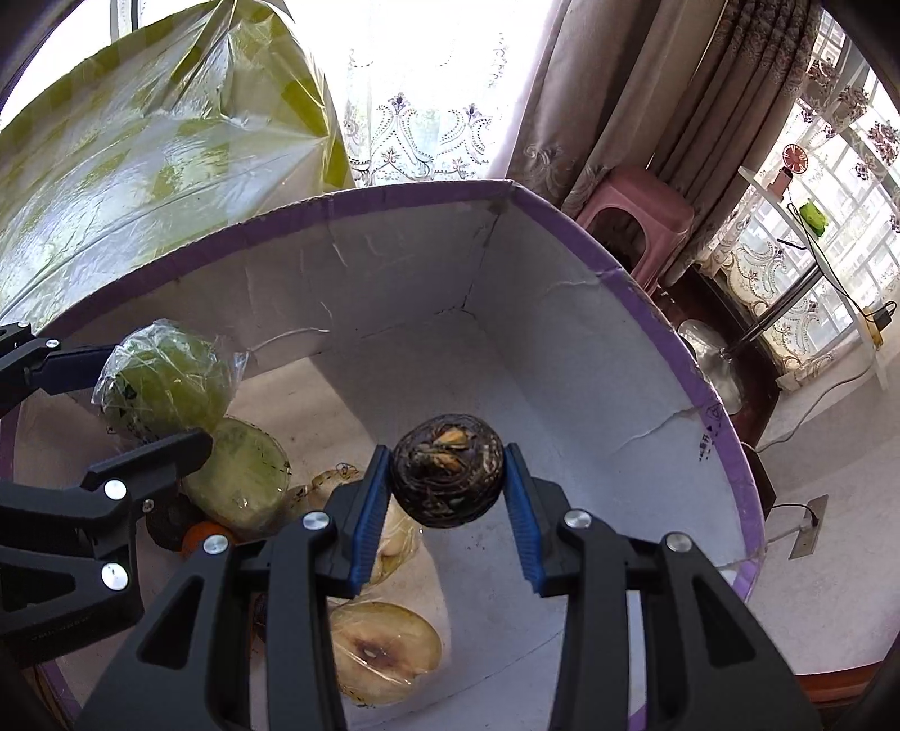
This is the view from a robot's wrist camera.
Q: Is the list [the wrapped green fruit at (169, 384), the dark rough fruit at (446, 470)] already sorted by image x from smallest to largest, with x growing rightward?
A: Yes.
Q: Viewed from the camera, which direction does the dark rough fruit at (446, 470) move if it trades places with the wrapped green fruit at (169, 384): left or right?
A: Left.
